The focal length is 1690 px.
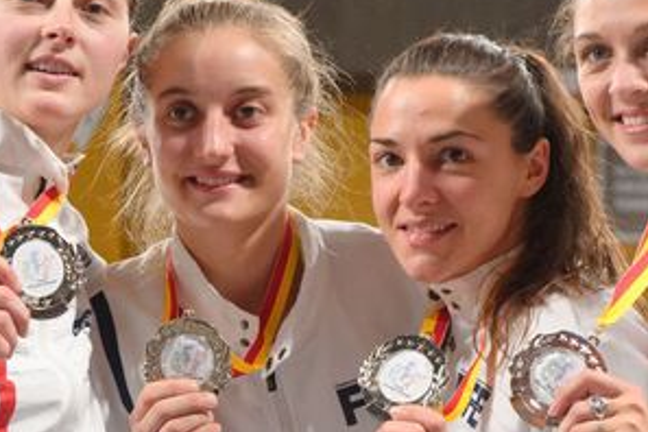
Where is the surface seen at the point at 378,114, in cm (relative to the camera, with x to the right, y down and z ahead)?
(10, -18, 307)

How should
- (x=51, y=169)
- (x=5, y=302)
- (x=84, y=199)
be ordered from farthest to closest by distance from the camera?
(x=84, y=199) → (x=51, y=169) → (x=5, y=302)

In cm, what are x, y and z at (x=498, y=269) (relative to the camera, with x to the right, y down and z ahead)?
(30, 9, 295)

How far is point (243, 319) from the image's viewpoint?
9.84ft

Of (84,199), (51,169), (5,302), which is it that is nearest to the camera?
(5,302)

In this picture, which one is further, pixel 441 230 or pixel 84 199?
pixel 84 199

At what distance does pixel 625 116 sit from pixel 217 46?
2.51 feet

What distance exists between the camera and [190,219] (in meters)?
2.96

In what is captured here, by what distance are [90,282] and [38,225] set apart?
434 mm

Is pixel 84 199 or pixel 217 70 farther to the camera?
pixel 84 199

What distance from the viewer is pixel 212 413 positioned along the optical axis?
9.23 ft

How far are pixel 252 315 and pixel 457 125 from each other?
1.62ft

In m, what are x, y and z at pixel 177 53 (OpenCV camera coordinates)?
(-0.26, -0.29, 3.00)

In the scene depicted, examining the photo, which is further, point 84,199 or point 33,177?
point 84,199

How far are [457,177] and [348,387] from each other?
42 cm

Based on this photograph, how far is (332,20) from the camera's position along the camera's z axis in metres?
7.54

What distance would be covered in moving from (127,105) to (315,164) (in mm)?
402

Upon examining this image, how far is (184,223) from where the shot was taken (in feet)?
9.96

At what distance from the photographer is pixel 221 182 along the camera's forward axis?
294cm

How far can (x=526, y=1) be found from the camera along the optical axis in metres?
7.55

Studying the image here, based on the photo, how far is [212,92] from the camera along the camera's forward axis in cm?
297

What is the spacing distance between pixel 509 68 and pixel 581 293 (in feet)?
1.43

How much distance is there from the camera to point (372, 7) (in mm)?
7565
